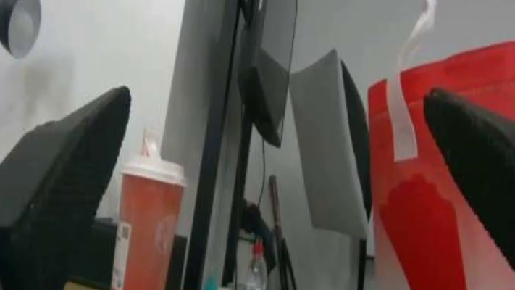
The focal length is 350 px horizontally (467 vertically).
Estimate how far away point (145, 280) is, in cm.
40.8
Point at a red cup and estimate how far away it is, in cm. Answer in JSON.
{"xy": [153, 185], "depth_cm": 40.8}
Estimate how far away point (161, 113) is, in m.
0.810
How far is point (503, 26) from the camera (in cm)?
260.3
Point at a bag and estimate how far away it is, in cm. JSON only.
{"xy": [445, 276], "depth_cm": 25.5}
